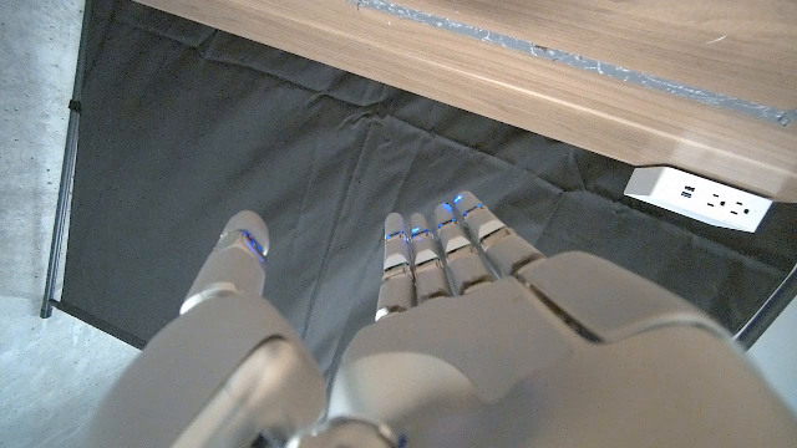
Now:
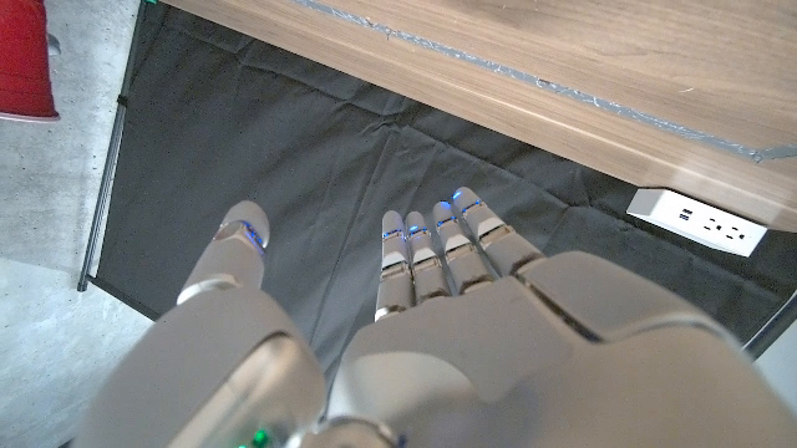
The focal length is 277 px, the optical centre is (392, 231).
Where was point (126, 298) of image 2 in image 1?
[96, 321]
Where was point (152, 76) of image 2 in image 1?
[106, 77]
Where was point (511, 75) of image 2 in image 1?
[501, 43]
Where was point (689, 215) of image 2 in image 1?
[691, 193]
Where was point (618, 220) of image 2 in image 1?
[615, 203]
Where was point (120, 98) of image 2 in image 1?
[72, 104]
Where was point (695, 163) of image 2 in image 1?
[702, 133]
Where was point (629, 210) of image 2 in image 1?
[627, 192]
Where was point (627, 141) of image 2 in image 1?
[629, 114]
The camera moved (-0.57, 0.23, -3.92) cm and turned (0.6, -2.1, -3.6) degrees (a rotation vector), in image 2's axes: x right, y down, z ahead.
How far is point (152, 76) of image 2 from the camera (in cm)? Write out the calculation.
Match in image 1: (106, 77)
Lens distortion: small, but non-square pixels can throw off triangulation
Depth ≈ 75.4 cm
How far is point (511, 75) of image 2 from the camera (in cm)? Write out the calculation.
Match in image 1: (501, 43)
Lens distortion: small, but non-square pixels can throw off triangulation
Depth ≈ 28.7 cm
